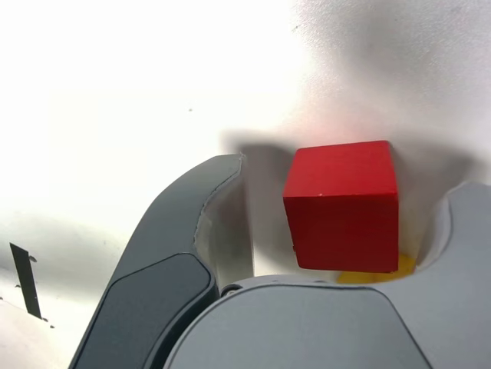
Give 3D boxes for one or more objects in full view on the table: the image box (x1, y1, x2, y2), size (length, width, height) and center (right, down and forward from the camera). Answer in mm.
1. red cube: [283, 141, 398, 272], [39, 39, 41], [42, 7, 130] mm

